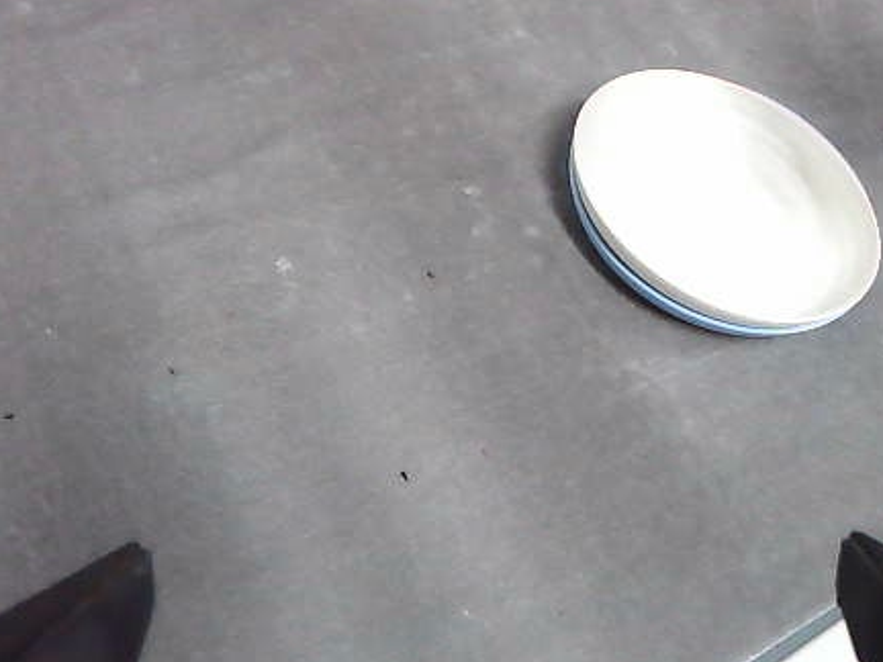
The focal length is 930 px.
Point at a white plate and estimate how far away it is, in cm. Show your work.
Pixel: (724, 197)
Endpoints: (569, 152), (879, 264)
Apparent size = sqrt((879 - 569)^2 + (264 - 152)^2) = 330 px
Real size: about 19.9 cm
Depth = focal length * real size / apparent size = 930 * 19.9 / 330 = 56.1 cm
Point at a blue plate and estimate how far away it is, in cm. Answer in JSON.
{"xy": [689, 317], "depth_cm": 52.3}
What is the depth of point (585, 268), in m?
0.542
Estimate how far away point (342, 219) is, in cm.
51.9
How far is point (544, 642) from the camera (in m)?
0.425
